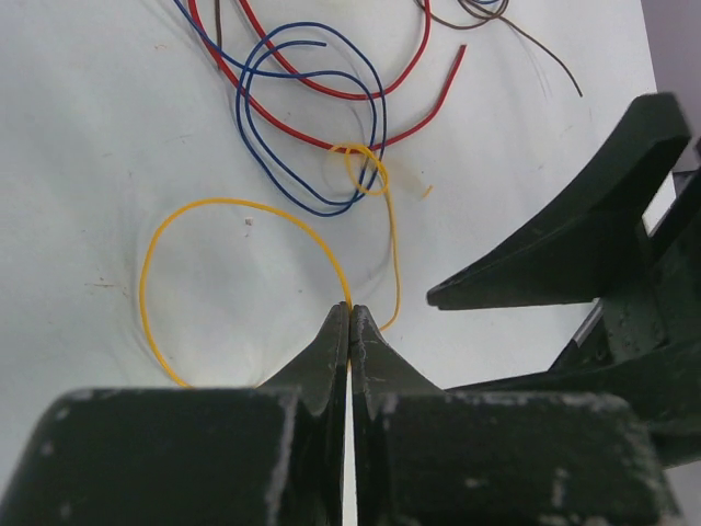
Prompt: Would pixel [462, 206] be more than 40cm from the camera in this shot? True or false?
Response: False.

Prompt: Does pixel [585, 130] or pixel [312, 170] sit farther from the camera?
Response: Pixel [585, 130].

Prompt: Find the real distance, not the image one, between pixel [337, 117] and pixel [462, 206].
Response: 11.7cm.

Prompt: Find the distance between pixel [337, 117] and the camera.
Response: 24.4cm.

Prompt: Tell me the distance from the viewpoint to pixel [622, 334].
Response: 17.7cm.

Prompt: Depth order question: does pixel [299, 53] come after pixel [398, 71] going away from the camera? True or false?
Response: False.

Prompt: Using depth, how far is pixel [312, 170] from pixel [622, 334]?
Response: 16.8cm.

